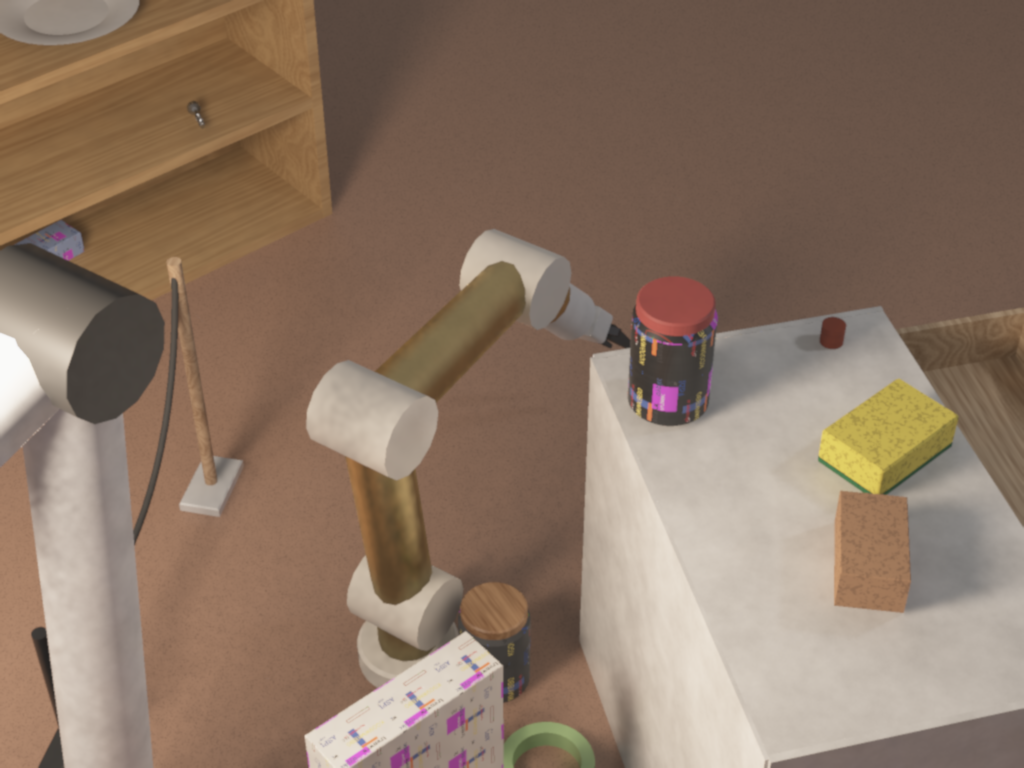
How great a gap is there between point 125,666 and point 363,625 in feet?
1.649

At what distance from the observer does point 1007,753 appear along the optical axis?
144.0 centimetres

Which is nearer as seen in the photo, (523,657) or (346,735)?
(346,735)

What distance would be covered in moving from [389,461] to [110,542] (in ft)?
1.060

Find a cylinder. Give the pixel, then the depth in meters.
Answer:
(832, 333), 1.719 meters

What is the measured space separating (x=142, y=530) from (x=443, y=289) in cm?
60.7

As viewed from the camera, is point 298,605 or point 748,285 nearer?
point 298,605

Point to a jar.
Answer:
(500, 631)

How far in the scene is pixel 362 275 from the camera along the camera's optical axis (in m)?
2.541

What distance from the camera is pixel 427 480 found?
222.2cm

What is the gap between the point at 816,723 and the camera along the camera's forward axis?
138.8 centimetres

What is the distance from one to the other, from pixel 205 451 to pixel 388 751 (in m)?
0.705

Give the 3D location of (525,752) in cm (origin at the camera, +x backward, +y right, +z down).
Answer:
(-190.5, 1.5, 41.2)

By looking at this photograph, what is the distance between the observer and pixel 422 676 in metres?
1.601

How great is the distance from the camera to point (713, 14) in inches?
122.29

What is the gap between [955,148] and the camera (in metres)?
2.786

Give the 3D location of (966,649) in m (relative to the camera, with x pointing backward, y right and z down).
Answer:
(-1.445, 0.385, 0.225)

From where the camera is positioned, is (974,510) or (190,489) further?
(190,489)

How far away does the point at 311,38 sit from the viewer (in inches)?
96.08
